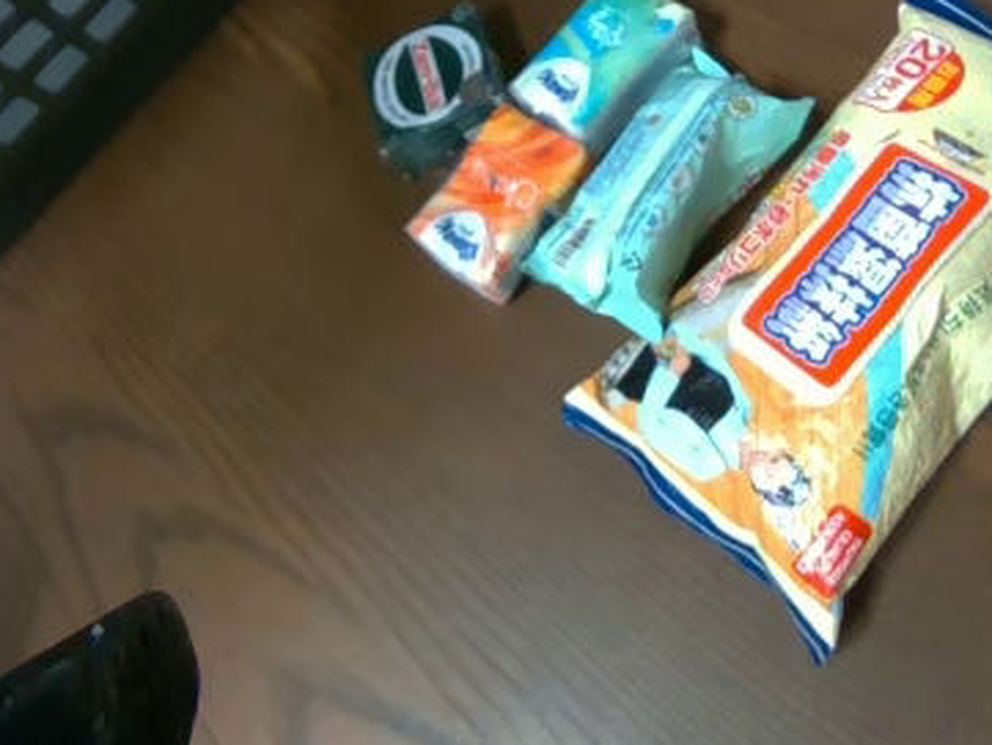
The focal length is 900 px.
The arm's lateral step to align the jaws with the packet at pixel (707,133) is 2.9 cm to the right.
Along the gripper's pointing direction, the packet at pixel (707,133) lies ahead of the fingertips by 26.0 cm.
